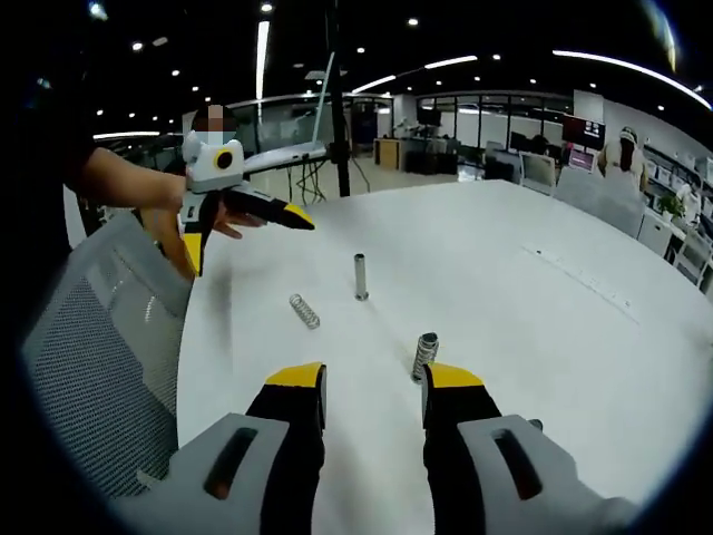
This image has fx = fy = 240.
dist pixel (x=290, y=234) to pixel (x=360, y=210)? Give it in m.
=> About 0.192m.
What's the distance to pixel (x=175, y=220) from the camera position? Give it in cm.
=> About 20.1cm.
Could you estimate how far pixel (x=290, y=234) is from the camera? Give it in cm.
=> About 46.1cm.
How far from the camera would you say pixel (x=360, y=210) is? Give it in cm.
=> About 57.0cm.
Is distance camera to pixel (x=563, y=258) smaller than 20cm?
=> No.
